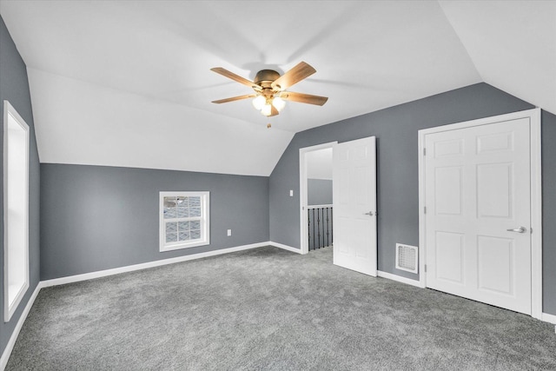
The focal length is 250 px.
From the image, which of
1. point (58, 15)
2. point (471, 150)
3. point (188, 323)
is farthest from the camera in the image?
point (471, 150)

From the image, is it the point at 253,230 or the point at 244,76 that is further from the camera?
the point at 253,230

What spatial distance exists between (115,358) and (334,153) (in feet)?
12.0

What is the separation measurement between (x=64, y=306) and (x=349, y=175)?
13.0 ft

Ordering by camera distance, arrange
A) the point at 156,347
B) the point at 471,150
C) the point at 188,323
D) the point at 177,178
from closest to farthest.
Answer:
the point at 156,347 → the point at 188,323 → the point at 471,150 → the point at 177,178

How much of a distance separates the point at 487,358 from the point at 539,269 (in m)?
1.21

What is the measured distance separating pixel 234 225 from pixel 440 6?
4524 millimetres

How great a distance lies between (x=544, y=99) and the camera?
7.09 ft

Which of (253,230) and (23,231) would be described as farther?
(253,230)

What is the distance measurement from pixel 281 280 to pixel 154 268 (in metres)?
2.15

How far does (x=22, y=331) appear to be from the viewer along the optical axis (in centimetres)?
219

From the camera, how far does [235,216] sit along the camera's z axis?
519 cm

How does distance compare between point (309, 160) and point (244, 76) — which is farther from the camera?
point (309, 160)

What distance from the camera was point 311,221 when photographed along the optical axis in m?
5.92

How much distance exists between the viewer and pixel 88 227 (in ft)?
11.8

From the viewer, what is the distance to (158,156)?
4.06 metres

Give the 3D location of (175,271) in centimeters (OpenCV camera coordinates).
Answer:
(-160, 134, 388)

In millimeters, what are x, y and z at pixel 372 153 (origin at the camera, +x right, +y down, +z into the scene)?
(1383, -472, 3660)

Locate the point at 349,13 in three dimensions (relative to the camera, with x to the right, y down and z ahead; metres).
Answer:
(0.48, -1.14, 1.66)

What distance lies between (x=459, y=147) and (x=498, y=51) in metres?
1.32

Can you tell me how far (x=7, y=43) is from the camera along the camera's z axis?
1885 mm

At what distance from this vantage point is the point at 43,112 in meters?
2.89

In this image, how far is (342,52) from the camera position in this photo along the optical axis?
2125mm
